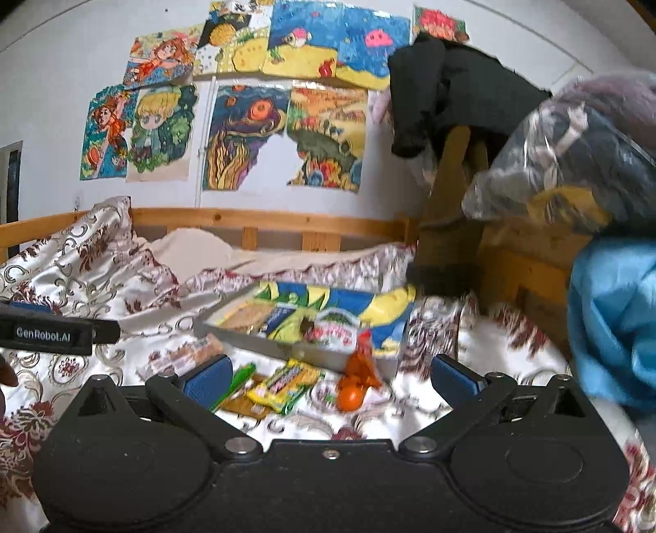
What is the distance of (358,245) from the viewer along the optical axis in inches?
38.29

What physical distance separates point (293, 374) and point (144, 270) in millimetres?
531

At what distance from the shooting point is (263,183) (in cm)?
95.1

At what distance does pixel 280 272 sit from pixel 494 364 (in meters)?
0.60

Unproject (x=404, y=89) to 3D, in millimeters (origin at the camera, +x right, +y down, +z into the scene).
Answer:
(167, -444, 589)

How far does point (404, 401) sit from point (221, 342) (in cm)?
30.6

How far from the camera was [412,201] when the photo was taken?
100.4 cm

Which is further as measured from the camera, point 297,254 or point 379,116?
point 297,254

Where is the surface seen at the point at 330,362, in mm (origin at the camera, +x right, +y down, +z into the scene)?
(-2, 114, 431)

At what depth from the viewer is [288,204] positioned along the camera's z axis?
978mm

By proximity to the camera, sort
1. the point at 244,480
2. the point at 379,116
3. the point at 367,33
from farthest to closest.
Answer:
the point at 367,33, the point at 379,116, the point at 244,480

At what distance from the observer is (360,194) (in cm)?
99.2

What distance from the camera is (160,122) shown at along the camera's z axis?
846 millimetres

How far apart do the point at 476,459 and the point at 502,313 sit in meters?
0.49

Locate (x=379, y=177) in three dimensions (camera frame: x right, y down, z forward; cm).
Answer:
(16.1, -35.5, 98.0)

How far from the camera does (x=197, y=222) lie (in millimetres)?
900

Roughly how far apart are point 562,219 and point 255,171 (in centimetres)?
88.2

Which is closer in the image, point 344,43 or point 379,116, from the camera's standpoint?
point 379,116

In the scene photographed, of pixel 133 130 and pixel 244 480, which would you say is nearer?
pixel 244 480

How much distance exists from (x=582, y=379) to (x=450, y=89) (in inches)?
23.81

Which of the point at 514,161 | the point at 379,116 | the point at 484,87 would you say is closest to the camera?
the point at 514,161

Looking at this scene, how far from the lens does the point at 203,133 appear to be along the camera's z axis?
2.891 ft

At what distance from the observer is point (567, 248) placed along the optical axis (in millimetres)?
396
